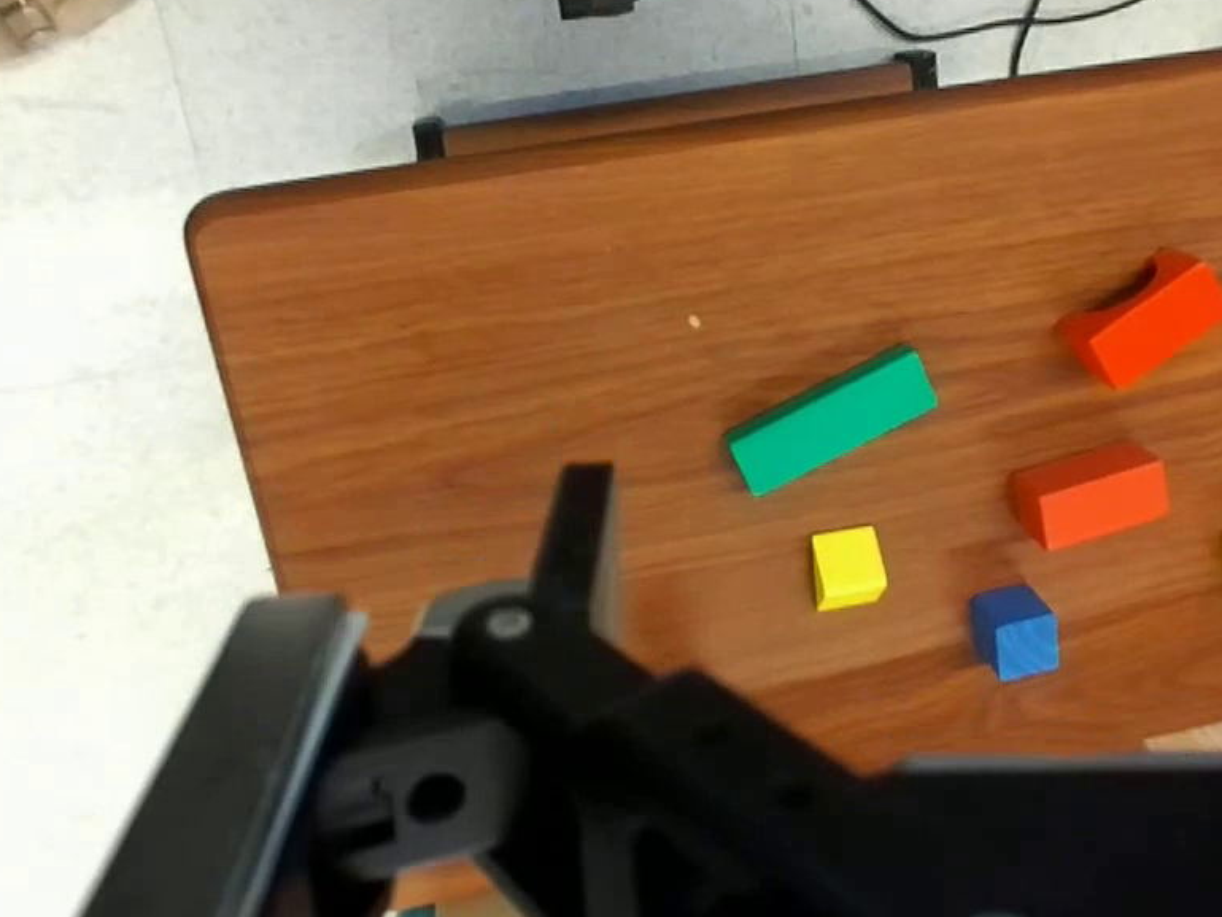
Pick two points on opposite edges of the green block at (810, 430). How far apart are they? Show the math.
Physical size ≈ 9.3 cm
Edges: (737, 467), (925, 373)
Size in the image = √((925 - 737)² + (467 - 373)²) = 210 px
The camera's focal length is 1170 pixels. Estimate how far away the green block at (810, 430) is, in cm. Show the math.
Distance = focal length · physical size / size in the image = 1170 · 9.3 / 210 = 51.8 cm
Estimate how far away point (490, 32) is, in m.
1.16
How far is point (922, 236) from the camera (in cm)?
51.0
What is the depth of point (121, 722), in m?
1.29
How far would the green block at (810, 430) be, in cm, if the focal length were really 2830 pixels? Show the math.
Distance = focal length · physical size / size in the image = 2830 · 9.3 / 210 = 125.3 cm
